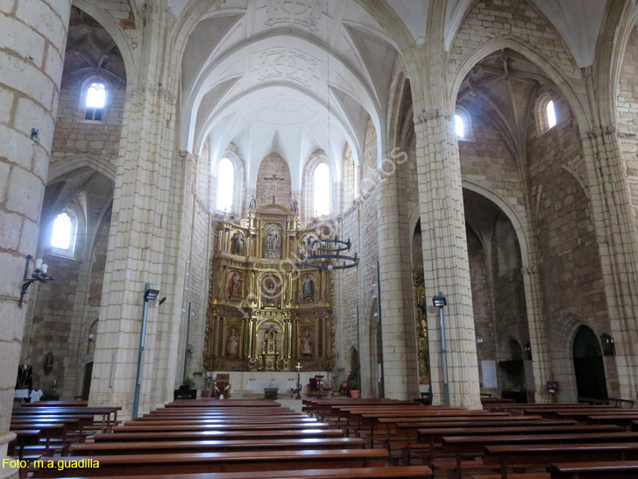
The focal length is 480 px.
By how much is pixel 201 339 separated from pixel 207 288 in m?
2.72

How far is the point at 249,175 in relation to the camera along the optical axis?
2930 cm

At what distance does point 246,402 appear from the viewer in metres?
12.3

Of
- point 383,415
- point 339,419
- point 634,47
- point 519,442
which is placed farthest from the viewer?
point 634,47

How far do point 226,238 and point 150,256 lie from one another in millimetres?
15256

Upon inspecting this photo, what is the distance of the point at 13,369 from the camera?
10.9ft

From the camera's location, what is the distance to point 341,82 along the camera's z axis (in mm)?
21868

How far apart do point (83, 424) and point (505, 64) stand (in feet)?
59.1

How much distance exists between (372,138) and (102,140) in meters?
11.9

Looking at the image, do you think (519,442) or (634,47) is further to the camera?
(634,47)

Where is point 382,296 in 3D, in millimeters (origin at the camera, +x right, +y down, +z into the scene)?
(2370, 2140, 17811)

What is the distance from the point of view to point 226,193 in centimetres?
2884

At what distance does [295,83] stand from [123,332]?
669 inches

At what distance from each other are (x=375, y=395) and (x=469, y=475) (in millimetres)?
15763

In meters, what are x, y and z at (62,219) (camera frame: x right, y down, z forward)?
(-11.60, -0.89, 21.71)

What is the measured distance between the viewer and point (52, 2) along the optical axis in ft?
12.8

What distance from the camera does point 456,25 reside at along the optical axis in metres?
15.3

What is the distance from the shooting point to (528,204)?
20.0m

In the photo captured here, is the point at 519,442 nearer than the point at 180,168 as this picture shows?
Yes

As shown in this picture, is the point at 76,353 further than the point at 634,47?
Yes

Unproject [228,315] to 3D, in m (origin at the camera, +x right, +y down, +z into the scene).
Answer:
(-5.00, 4.18, 26.38)

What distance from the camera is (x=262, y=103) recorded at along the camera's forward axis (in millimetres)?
26242

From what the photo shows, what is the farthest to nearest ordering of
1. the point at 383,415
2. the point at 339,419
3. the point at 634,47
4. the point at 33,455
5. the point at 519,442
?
1. the point at 634,47
2. the point at 339,419
3. the point at 383,415
4. the point at 33,455
5. the point at 519,442
